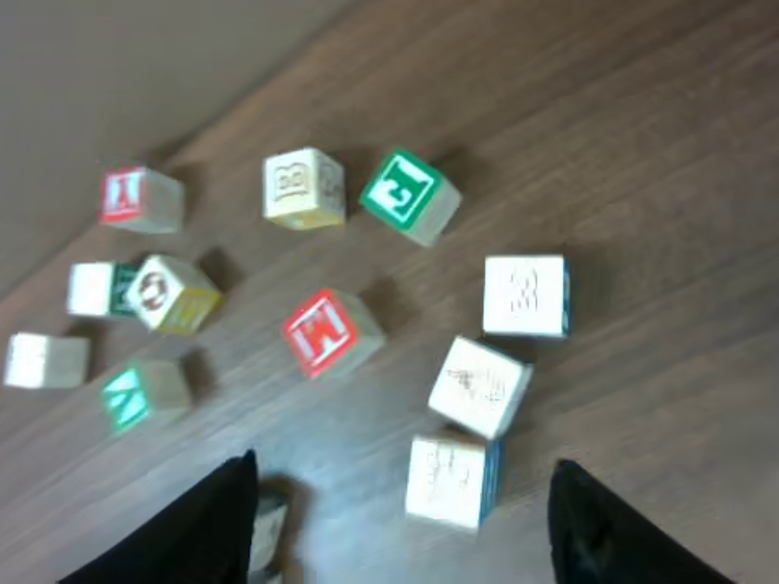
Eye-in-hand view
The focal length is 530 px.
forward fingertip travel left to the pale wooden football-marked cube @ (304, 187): 17.8 centimeters
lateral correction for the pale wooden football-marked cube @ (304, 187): left
